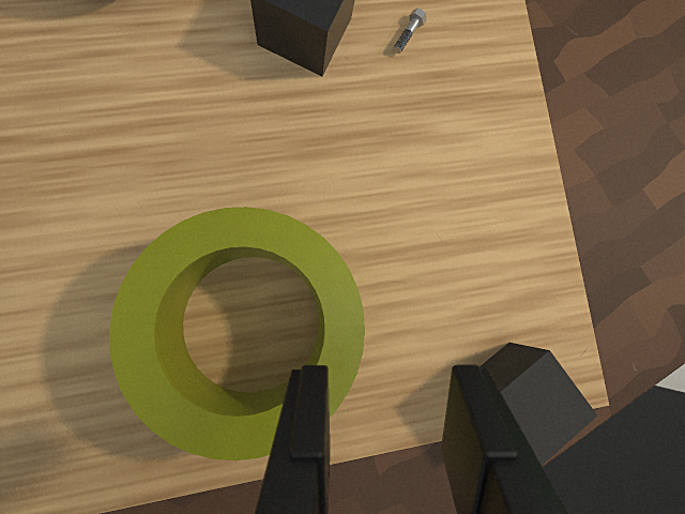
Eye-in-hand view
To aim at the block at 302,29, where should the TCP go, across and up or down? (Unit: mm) Move the gripper 32 millimeters to the left and 88 millimeters up.
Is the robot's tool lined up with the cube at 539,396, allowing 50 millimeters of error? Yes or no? No
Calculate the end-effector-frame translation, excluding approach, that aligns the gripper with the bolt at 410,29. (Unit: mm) Correction is 31 millimeters to the right and 91 millimeters up.
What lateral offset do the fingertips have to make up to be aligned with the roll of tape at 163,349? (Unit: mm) 94 millimeters to the left or so.
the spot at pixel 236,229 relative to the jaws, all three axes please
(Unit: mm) Move the gripper 60 millimeters to the left, 3 millimeters up and 108 millimeters forward.
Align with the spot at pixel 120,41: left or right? left
